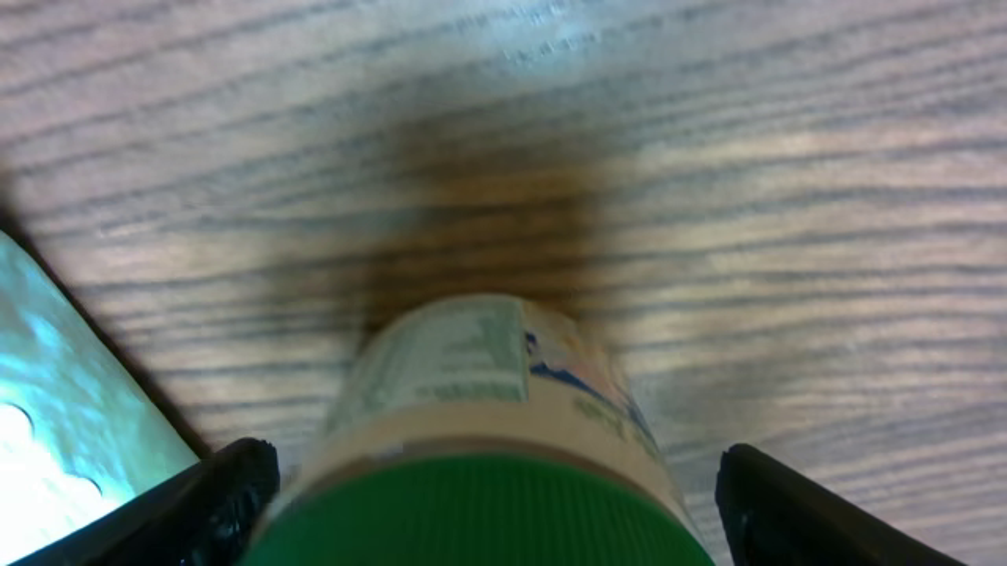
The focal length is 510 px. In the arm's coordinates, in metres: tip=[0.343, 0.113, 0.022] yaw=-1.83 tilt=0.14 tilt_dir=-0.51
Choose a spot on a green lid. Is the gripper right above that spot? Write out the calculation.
Green lid: pixel (488, 510)
Spot straight below the gripper: (494, 392)
Error right in the image ≈ -0.002 m
Error up in the image ≈ 0.022 m, ignoring height (the point only appears below the landing spot because of the viewpoint)
Image right, in the arm's axes = (cos(yaw), sin(yaw)) = (cos(-1.83), sin(-1.83)) = (-0.256, -0.967)
Image up, in the arm's axes = (-sin(yaw), cos(yaw)) = (0.967, -0.256)
Move = error right × image right + error up × image up = -0.002 × (-0.256, -0.967) + 0.022 × (0.967, -0.256) = (0.022, -0.004) m
Target = tip + move = (0.343, 0.113) + (0.022, -0.004) = (0.365, 0.109) m
Distance to move = √(0.022² + (-0.004)²) = 0.022 m
Lined up (within 0.02 m)? 0.022 ≥ 0.02, so no
